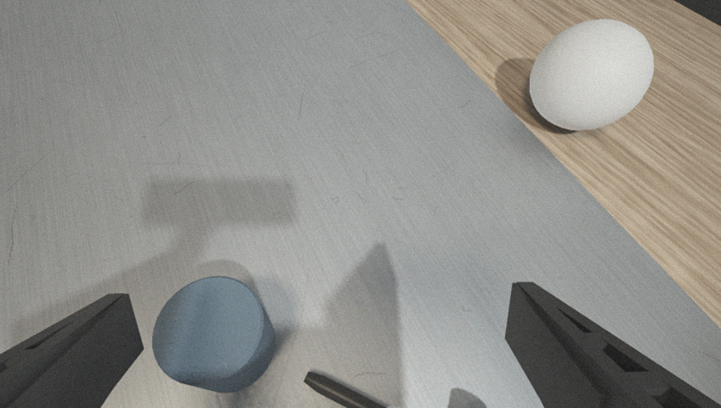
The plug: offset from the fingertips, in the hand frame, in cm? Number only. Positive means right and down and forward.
(+0.1, +6.3, +3.4)
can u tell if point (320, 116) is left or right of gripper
left
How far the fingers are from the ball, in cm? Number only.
20.4
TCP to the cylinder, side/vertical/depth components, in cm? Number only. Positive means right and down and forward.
(-4.0, +2.5, +2.3)
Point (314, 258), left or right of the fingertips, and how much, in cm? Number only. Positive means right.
-1.3
